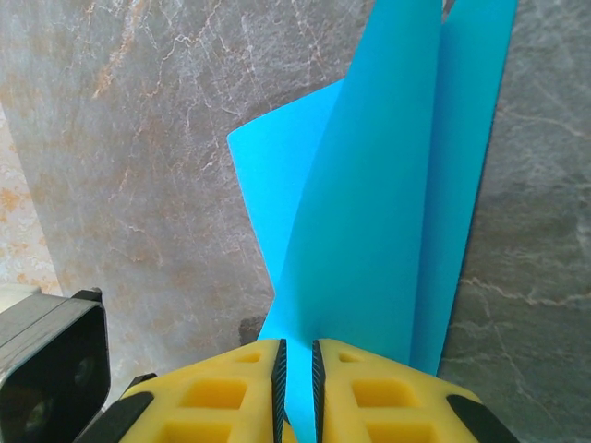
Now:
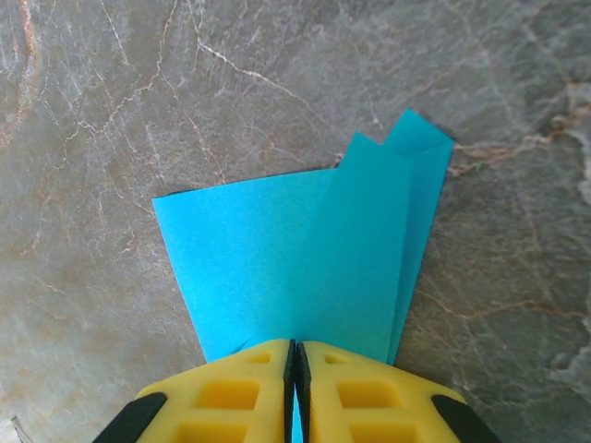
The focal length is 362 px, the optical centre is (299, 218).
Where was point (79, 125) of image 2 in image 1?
[176, 40]
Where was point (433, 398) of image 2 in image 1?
on the gripper
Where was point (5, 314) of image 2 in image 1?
[88, 268]
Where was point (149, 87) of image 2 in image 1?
out of view
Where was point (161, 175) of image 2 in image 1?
[252, 68]
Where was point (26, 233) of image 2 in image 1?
[115, 175]
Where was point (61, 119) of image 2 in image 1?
[159, 40]
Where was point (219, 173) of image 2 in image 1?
[313, 46]
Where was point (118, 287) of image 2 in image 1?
[197, 209]
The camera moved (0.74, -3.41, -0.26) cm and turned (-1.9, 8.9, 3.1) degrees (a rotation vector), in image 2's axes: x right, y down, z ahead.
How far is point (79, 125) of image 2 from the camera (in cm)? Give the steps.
In image 1: (176, 40)
Lens distortion: small
Corrected for the turn = (176, 40) rotated by (1.9, -8.9, -3.1) degrees = (95, 20)
Shift in y = 20 − 125 = -105 px
Pixels from centre = 20 − 218 = -198 px
Depth = (focal length × move down − pixels from centre × move ahead) / shift = (362 × (-3.41) − (-198) × (-0.26)) / (-105) = (-1234.42 − 51.48) / (-105) = -1285.9 / (-105) = 12.2 cm
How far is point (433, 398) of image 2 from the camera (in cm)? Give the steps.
In image 1: it moves with the camera, so can't triangulate
Estimated depth ≈ 6.2 cm
